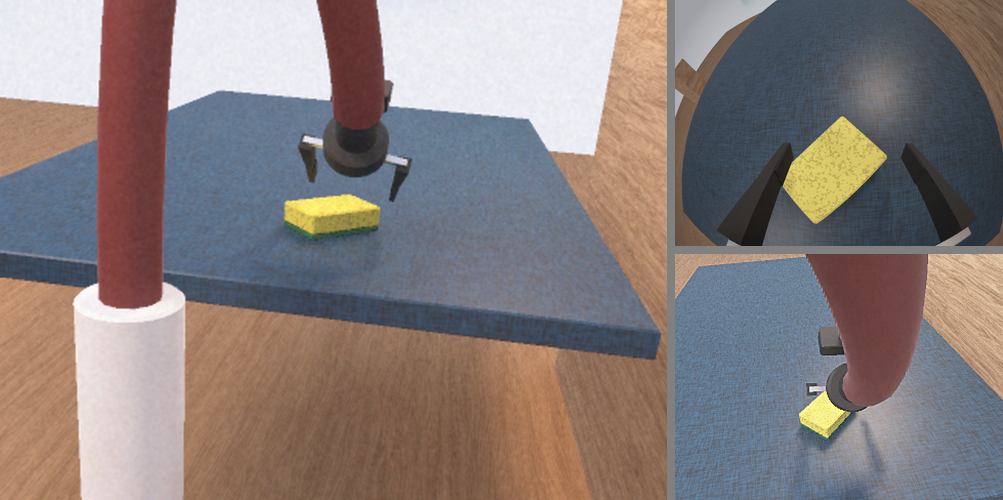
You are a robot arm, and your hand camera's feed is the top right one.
I want to know how far the spot at column 960, row 118 is from the camera. Round it.
15 centimeters.
Which is closer to the camera if you compare the sponge @ column 832, row 169 and the spot at column 732, row 73?
The sponge @ column 832, row 169.
Quick check: how far is the sponge @ column 832, row 169 from the spot at column 863, row 178? Round it.
3 centimeters.
30 centimeters — is the spot at column 863, row 178 closer than that to the camera? Yes or no?
Yes.
How much further from the camera does the spot at column 821, row 46 appear to be than the spot at column 745, row 180? Round it.
9 centimeters.
how far away is the spot at column 769, row 57 from the camera in this shot
Round it.
25 centimeters.
